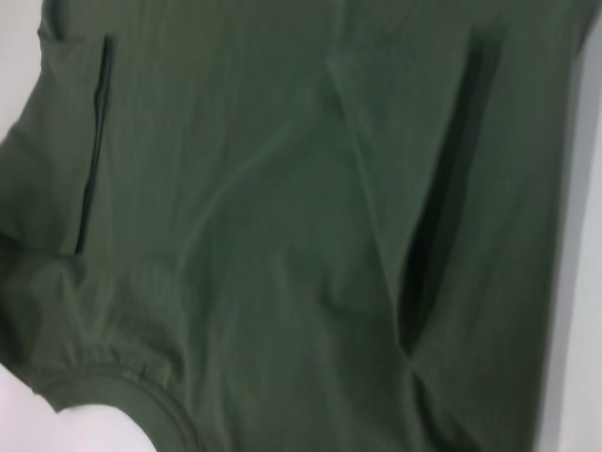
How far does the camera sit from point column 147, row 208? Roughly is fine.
Approximately 40cm.
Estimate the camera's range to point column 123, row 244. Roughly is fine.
Roughly 40cm from the viewpoint.
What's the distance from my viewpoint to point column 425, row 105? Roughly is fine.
The camera is 27cm from point column 425, row 105.
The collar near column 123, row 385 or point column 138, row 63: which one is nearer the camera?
The collar near column 123, row 385 is in front.
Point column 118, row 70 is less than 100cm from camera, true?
Yes.
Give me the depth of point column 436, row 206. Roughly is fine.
Looks like 26cm.
